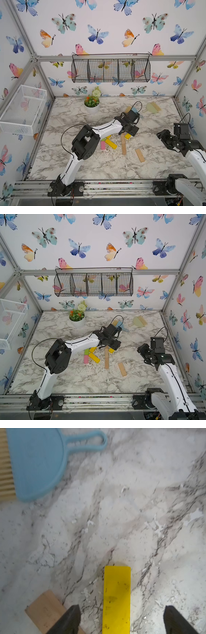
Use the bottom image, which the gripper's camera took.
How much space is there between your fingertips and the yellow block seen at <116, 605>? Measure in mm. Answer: 45mm
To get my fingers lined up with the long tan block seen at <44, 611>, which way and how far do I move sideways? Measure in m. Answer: left: 0.081m
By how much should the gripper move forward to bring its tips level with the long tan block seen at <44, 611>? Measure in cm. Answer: 2.2cm
